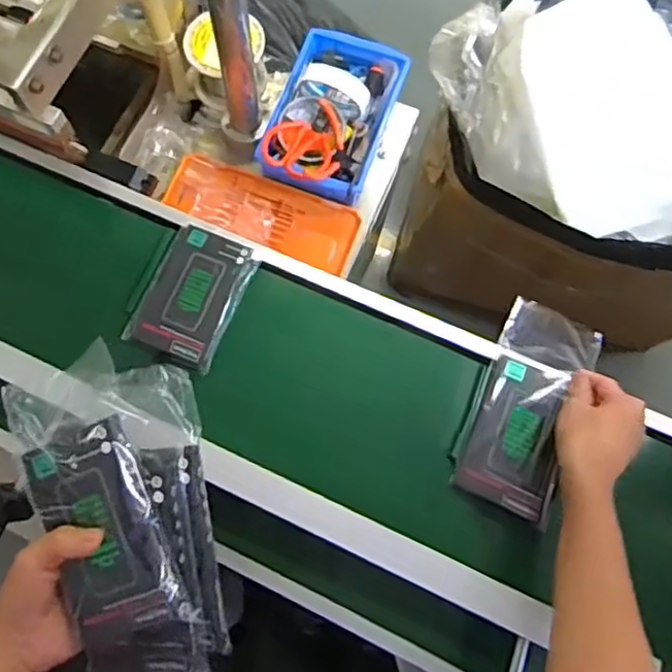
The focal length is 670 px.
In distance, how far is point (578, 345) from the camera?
663mm

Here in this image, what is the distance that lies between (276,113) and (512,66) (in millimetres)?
408

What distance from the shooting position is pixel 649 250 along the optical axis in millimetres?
909

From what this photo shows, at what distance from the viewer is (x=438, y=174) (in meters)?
1.056

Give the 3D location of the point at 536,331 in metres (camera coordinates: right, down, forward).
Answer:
(0.194, -0.010, 0.694)

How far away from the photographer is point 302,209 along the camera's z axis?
2.648 feet

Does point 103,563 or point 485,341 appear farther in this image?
point 485,341

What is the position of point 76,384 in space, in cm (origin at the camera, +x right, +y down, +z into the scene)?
(-19.1, 3.4, 49.2)

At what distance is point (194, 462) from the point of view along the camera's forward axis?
0.480 m

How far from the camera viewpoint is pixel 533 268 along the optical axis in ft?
3.706

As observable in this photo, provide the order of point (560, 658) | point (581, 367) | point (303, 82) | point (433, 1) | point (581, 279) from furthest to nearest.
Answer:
point (433, 1) → point (581, 279) → point (303, 82) → point (581, 367) → point (560, 658)

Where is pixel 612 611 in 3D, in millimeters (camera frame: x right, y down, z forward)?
(186, 182, 523)

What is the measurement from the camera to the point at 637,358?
125.6 centimetres

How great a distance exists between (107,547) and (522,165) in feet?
3.159

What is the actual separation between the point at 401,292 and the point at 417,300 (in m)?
0.042

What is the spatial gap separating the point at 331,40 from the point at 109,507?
1.960ft

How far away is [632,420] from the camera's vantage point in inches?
24.64

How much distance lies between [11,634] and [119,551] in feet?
0.277

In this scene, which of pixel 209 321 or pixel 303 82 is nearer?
pixel 209 321

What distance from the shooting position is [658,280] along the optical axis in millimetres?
1110

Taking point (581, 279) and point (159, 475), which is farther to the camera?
point (581, 279)

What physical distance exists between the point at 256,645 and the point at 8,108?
0.568m

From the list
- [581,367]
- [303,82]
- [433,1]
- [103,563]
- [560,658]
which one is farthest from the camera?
[433,1]
